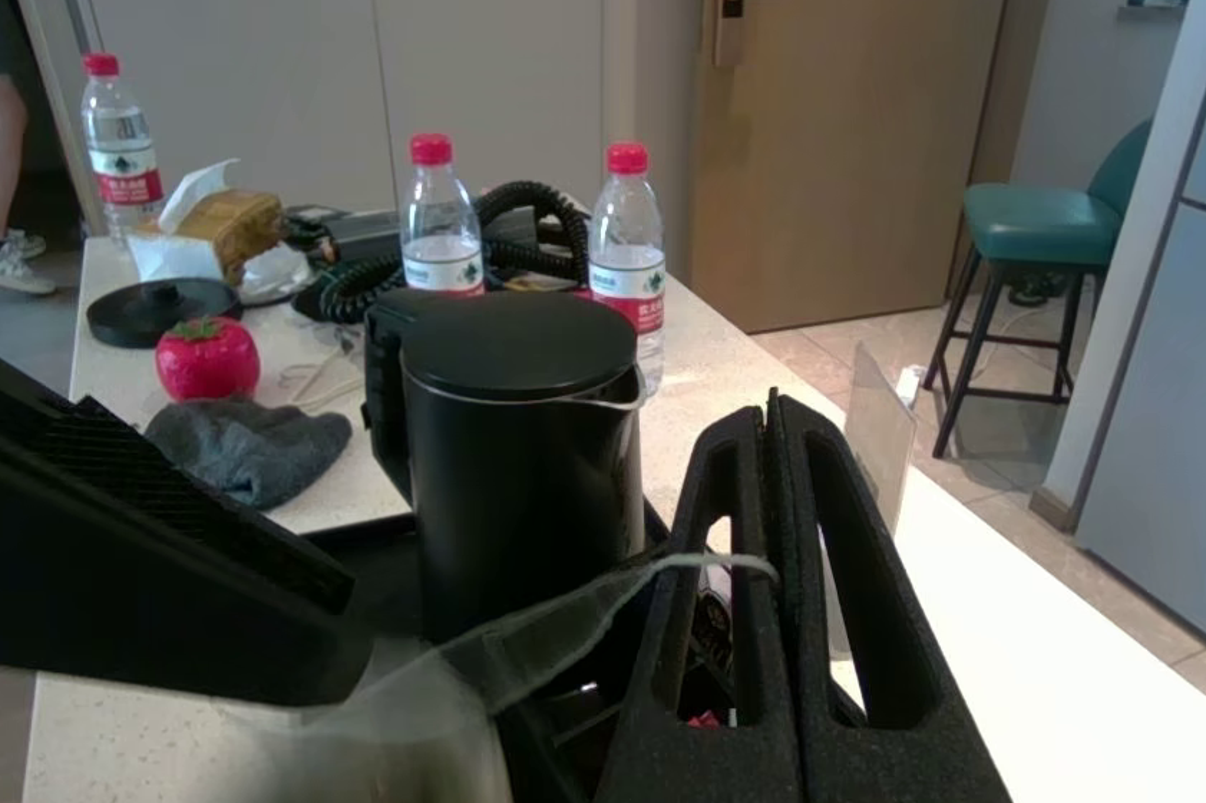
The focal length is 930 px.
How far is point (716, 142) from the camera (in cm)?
259.5
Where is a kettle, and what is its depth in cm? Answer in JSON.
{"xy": [499, 370], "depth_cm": 43.6}
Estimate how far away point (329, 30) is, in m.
2.080
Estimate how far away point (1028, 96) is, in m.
3.047
